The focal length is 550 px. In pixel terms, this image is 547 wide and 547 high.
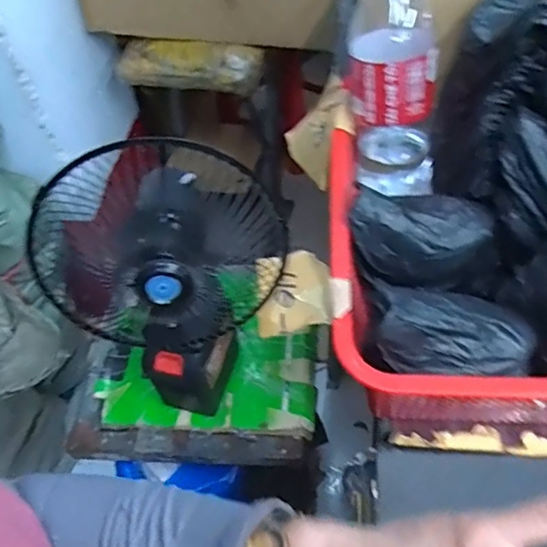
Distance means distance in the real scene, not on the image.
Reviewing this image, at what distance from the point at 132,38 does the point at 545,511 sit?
123.8 centimetres

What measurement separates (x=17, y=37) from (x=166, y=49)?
12.22 inches

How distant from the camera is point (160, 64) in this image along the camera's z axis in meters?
1.21

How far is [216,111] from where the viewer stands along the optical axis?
1.71m

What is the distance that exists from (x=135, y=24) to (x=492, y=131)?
2.907 feet

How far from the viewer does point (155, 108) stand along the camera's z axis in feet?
4.83

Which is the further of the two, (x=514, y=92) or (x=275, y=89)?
(x=275, y=89)

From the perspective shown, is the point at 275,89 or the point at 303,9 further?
the point at 275,89

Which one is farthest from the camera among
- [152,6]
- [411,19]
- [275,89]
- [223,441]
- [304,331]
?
[275,89]

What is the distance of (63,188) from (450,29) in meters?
0.50

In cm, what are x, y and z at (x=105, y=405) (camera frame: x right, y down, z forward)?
(-22.1, 17.4, 71.8)

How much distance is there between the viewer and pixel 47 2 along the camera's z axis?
106.9 cm

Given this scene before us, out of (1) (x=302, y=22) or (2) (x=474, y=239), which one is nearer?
(2) (x=474, y=239)

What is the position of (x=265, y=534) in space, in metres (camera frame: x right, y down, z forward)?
(-0.003, 0.114, 0.237)

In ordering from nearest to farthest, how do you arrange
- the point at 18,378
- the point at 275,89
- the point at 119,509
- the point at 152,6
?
the point at 119,509 → the point at 18,378 → the point at 152,6 → the point at 275,89

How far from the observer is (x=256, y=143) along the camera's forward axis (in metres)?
1.46

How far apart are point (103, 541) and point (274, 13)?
3.756ft

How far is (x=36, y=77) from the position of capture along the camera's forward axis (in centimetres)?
106.8

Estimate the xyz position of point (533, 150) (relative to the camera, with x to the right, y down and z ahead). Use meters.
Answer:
(0.231, -0.109, 0.489)

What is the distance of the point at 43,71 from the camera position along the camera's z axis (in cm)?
108.8

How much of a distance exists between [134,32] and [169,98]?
28.1cm

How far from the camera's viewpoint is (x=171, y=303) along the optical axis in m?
0.45

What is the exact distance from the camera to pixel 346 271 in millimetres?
517
